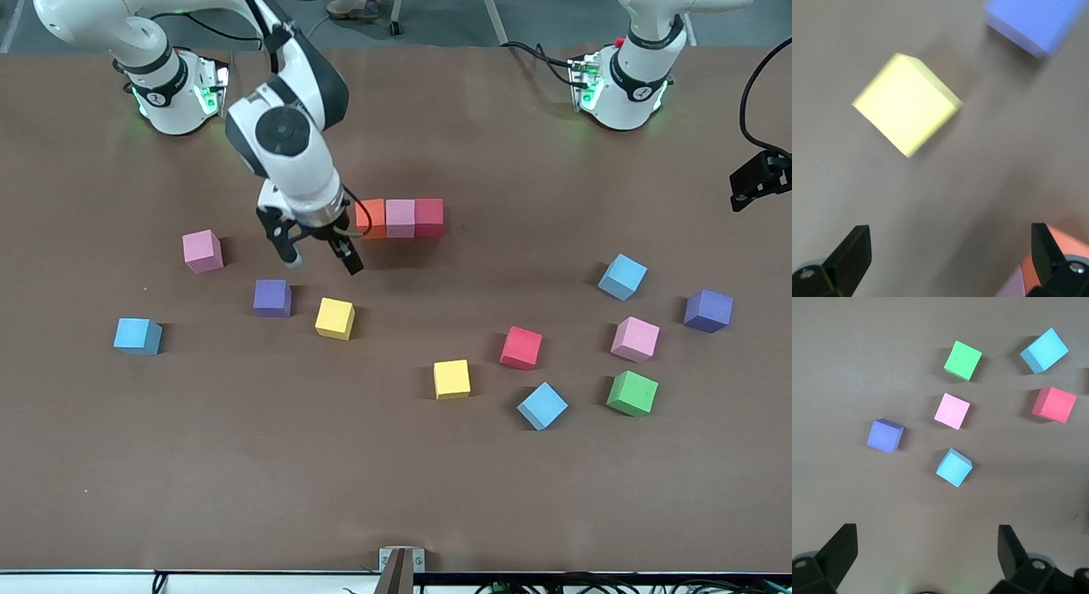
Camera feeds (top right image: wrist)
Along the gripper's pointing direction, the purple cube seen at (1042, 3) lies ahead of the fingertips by 5 centimetres.
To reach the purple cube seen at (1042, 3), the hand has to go right.
